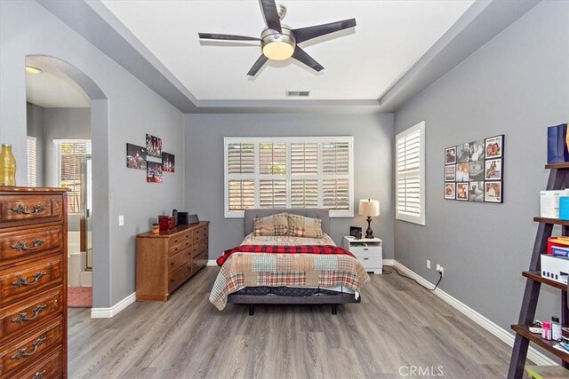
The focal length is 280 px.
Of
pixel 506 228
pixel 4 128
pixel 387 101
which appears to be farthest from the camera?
pixel 387 101

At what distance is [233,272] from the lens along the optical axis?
124 inches

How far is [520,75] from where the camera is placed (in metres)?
2.48

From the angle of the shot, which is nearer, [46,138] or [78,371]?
[78,371]

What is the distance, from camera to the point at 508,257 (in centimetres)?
263

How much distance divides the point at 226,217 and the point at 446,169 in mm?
3868

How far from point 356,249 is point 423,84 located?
9.31 ft

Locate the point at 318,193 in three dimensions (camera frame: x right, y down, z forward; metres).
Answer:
(0.68, 0.09, 5.45)

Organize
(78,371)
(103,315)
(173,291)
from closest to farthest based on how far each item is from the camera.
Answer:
(78,371) → (103,315) → (173,291)

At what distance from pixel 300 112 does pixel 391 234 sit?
3.00 m

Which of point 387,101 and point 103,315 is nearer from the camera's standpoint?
point 103,315

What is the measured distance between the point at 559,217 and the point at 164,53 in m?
4.02

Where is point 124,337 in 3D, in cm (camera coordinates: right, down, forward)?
(-160, 149, 277)

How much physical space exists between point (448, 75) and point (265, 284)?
11.5 ft

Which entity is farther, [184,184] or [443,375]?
[184,184]

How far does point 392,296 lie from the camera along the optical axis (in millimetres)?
3773

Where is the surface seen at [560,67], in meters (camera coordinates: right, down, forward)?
(2.12, -0.93, 2.11)

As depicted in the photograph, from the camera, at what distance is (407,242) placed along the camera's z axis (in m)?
4.78

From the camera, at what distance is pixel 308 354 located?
8.09 feet

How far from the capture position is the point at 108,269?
319 cm

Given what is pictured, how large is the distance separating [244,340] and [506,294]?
257 cm

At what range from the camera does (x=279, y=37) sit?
2.34 metres

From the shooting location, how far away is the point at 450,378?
7.03 ft
